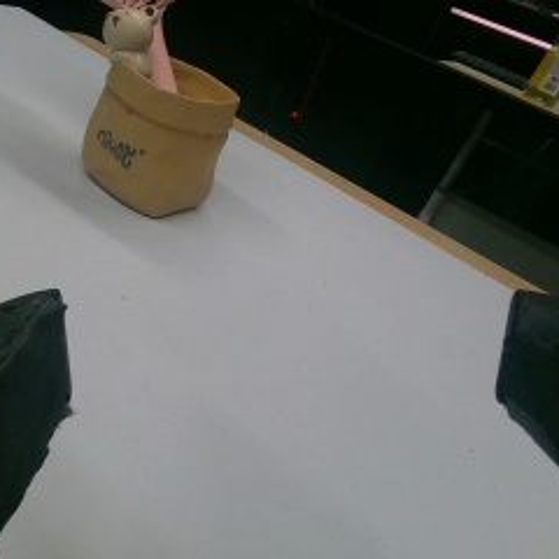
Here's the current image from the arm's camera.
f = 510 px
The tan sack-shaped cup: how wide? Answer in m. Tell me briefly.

Somewhere near 0.08 meters.

